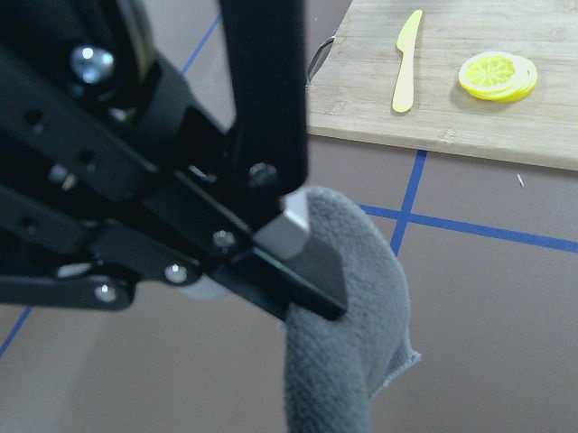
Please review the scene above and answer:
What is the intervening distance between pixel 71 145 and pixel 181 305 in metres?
0.38

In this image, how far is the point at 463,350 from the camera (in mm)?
335

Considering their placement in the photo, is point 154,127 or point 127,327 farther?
point 127,327

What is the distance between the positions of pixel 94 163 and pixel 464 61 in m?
0.48

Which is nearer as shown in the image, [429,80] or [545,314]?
[545,314]

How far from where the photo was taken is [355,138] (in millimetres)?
474

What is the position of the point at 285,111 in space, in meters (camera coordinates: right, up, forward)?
(-0.001, 0.021, 0.085)

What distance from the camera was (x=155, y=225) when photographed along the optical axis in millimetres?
105

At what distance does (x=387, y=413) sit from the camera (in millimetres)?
330

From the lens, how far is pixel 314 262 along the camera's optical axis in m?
0.13

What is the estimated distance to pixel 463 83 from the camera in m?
0.43

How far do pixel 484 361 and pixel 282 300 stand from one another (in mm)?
272

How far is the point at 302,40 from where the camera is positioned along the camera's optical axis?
0.08m

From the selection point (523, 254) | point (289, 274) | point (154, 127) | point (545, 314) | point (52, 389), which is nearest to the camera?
point (154, 127)

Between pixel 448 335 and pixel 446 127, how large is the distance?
0.689 ft

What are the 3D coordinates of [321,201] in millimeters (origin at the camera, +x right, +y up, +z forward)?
(12, 5, 155)

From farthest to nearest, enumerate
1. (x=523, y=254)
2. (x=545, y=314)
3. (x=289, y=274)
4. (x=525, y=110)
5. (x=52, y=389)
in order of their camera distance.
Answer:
1. (x=52, y=389)
2. (x=525, y=110)
3. (x=523, y=254)
4. (x=545, y=314)
5. (x=289, y=274)

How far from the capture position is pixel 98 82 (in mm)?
82

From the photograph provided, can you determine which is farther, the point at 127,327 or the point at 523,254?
the point at 127,327

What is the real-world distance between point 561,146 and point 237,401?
37.4cm

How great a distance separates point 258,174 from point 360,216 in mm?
71

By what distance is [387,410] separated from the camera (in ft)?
1.08

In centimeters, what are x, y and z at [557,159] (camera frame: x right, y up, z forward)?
(24.3, 5.1, 37.9)
